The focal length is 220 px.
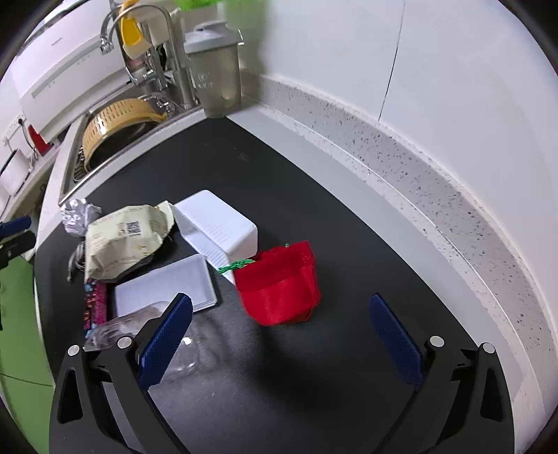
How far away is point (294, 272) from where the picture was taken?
0.405 feet

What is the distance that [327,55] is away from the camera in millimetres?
188

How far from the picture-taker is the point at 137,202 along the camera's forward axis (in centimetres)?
23.3

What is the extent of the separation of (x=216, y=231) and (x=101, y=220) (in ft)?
0.44

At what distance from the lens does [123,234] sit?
160 mm

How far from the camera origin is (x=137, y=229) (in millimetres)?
170

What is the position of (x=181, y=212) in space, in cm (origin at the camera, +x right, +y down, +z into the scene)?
(-8.1, -2.0, 16.1)

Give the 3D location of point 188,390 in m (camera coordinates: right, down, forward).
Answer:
(-0.077, 0.128, 0.133)

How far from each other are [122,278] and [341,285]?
8.74 inches

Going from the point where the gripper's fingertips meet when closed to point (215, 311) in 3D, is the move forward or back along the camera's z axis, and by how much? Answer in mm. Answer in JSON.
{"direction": "forward", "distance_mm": 40}

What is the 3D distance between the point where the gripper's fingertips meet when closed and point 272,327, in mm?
50

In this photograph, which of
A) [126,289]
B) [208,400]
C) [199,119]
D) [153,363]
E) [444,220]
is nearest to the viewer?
[153,363]

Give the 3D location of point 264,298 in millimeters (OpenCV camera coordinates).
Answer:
(-10, 36, 122)

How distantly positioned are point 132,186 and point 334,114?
0.972ft

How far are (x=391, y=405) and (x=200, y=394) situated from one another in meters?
0.16

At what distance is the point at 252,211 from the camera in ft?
0.72

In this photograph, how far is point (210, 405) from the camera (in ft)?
0.42

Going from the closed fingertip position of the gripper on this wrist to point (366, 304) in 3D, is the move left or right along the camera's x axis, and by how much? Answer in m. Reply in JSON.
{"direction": "right", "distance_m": 0.074}

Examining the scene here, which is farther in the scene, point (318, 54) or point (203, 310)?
point (318, 54)

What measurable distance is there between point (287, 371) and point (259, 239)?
12.1 cm

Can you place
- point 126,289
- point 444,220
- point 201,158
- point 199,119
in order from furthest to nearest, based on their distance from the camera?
point 199,119
point 201,158
point 444,220
point 126,289

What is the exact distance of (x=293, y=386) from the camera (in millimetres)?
138

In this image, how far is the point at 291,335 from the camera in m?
0.16

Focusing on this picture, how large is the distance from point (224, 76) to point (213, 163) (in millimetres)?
156

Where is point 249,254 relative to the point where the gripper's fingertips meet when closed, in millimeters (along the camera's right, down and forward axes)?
(-26, -23, 39)

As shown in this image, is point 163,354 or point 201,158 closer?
point 163,354

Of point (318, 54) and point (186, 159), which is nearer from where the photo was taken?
point (318, 54)
